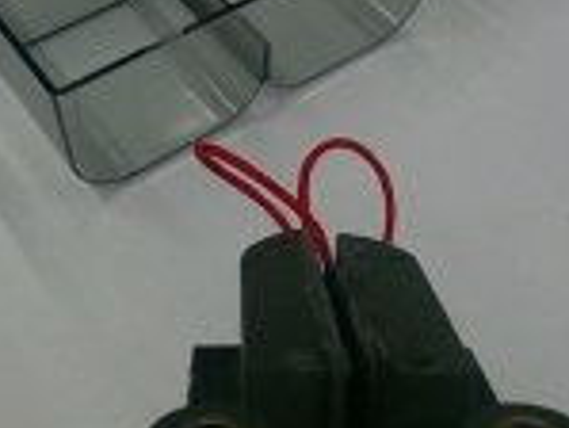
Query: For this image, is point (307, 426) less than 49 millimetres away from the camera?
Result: no
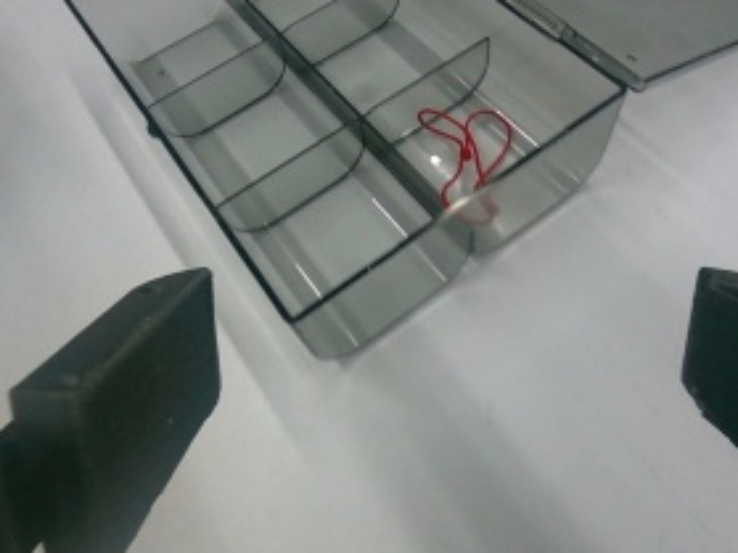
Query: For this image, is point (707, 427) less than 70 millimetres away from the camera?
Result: no
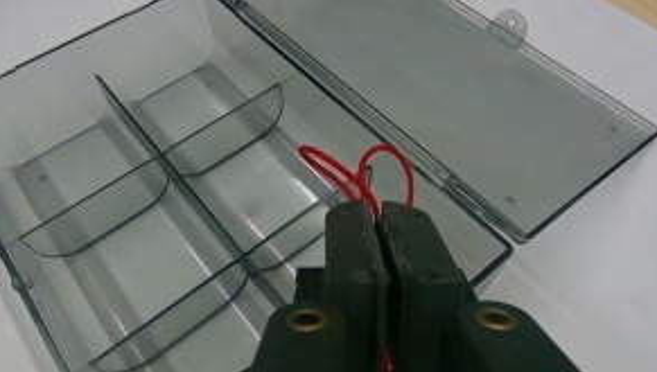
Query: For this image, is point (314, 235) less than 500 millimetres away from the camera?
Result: yes
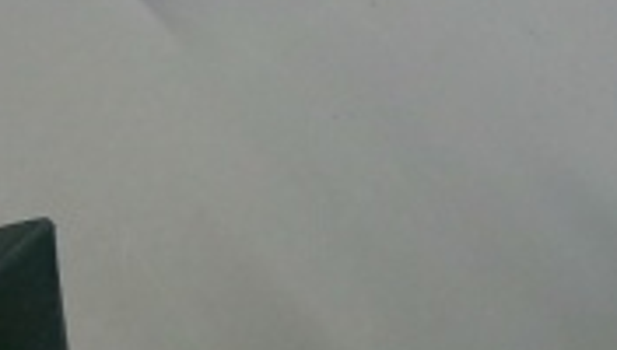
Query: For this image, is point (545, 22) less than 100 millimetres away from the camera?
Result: no
